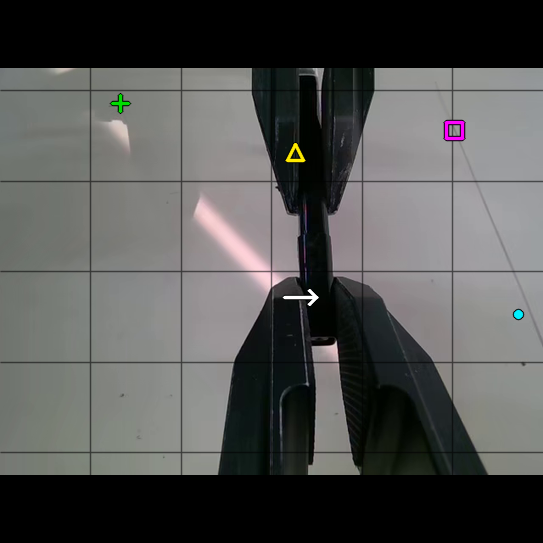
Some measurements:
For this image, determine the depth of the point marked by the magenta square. That's 337 millimeters.
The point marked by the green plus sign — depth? About 272 millimeters from the camera.
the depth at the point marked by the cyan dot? The point marked by the cyan dot sits about 241 millimeters away.
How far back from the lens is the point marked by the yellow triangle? Estimated at 96 millimeters.
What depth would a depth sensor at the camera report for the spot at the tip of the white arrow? Around 95 millimeters.
